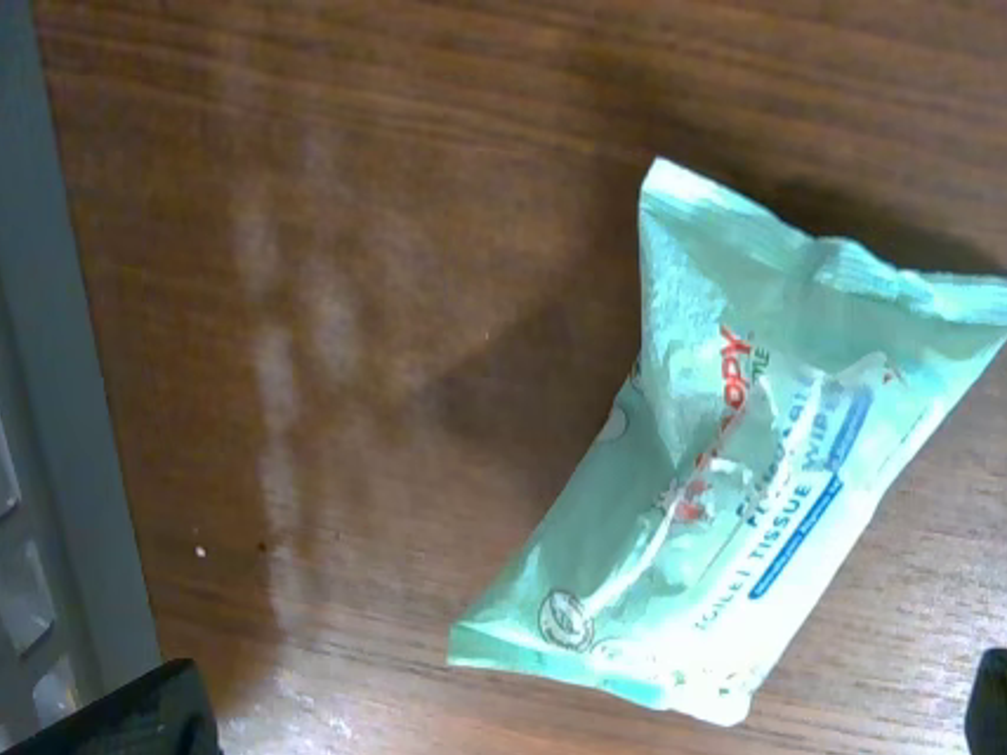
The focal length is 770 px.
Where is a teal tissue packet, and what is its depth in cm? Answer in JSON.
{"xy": [817, 350], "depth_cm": 14.5}
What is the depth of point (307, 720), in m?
0.26
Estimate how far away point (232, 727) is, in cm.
27.1
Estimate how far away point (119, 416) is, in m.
0.22
